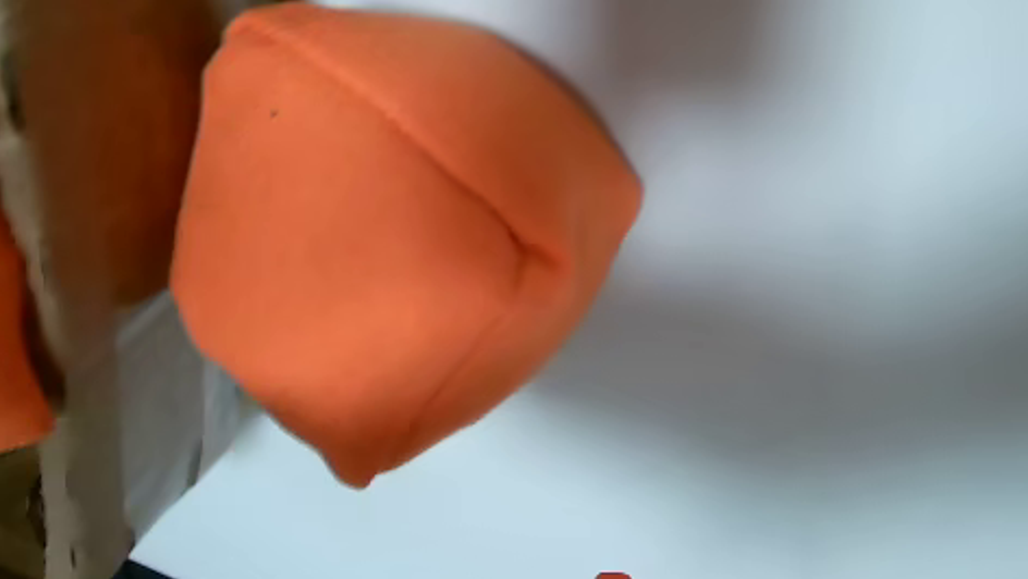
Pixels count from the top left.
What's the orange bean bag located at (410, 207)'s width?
5.5 centimetres
